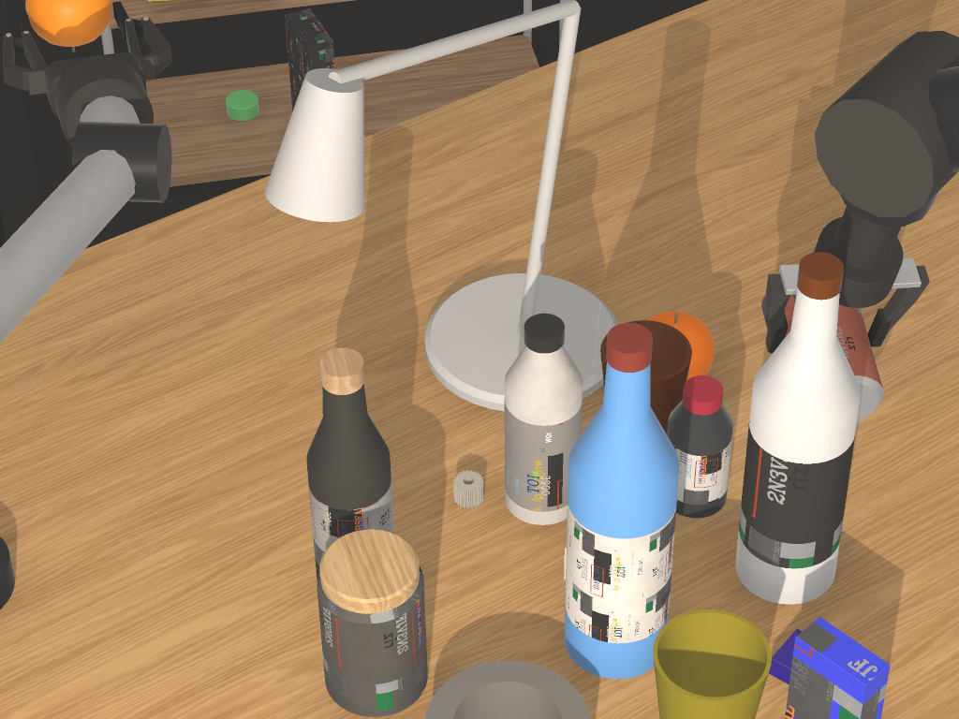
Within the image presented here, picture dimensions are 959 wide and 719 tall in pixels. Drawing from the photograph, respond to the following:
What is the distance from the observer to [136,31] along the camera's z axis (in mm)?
1978

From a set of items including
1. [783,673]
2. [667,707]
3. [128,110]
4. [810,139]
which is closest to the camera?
[667,707]

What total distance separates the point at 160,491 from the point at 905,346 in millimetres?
634

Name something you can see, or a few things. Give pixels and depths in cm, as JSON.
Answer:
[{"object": "jar", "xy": [373, 623], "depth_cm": 156.3}, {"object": "bottle", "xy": [799, 448], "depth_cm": 160.3}]

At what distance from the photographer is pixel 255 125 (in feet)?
11.224

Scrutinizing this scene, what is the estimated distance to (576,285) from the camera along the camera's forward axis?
6.428ft

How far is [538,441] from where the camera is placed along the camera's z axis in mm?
1715

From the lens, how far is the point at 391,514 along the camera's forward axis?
1672mm

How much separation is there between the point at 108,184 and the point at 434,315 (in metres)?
0.333

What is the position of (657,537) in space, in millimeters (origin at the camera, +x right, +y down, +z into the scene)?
(123, 123, 1572)

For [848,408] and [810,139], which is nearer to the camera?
[848,408]

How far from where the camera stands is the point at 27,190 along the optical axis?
308.9 centimetres

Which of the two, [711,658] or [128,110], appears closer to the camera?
[711,658]

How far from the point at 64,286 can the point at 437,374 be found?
35.3cm

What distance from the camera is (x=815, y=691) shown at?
158.9 cm

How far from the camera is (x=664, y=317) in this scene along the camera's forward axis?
1.864 m

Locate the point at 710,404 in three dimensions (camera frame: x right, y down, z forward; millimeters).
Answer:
(173, 34, 1712)

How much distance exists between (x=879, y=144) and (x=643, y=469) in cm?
26.7
